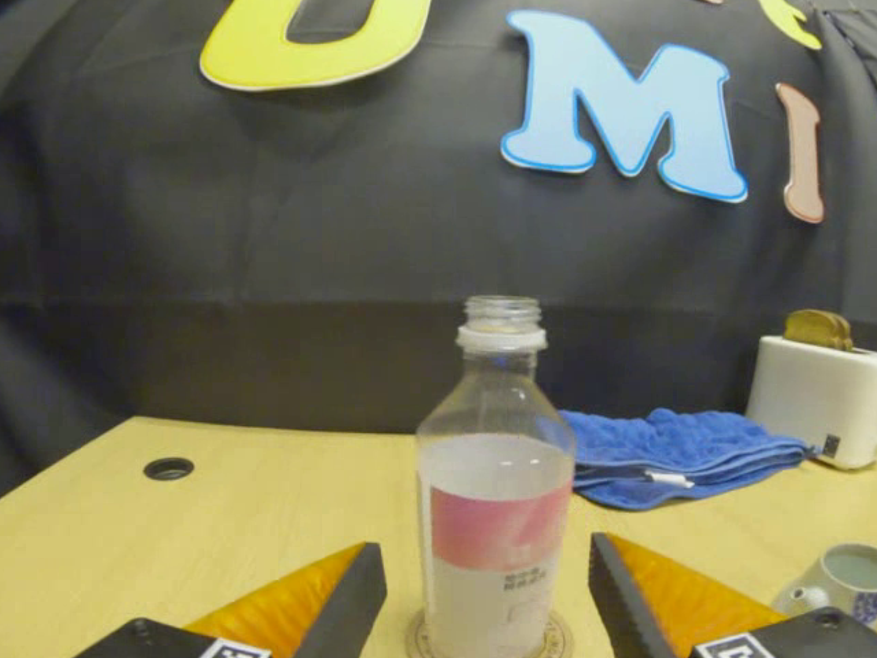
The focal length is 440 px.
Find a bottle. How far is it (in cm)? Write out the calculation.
Position in the image: (496, 436)
Edge pixels: (420, 484), (570, 484)
Size in the image = 570 - 420 = 150 px
Actual size ≈ 5.3 cm
Depth = focal length × actual size / size in the image = 440 × 5.3 / 150 = 15.5 cm
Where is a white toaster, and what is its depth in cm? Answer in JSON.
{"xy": [825, 392], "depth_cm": 44.8}
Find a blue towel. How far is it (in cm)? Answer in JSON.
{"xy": [661, 457], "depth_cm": 43.9}
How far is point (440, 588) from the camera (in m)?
0.16
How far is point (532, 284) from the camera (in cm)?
51.2
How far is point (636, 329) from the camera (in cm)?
54.7
